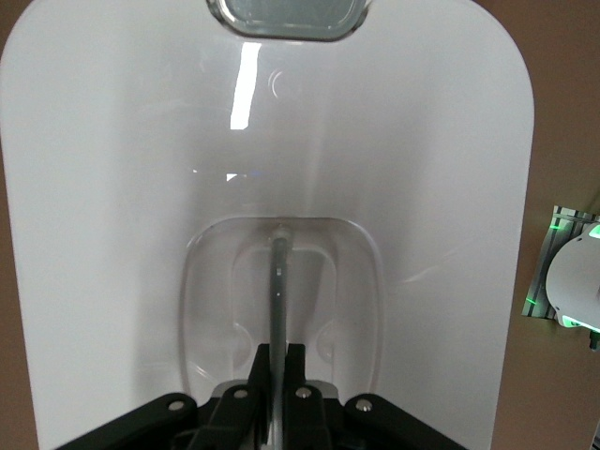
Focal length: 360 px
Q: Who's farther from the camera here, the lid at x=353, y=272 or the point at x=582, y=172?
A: point at x=582, y=172
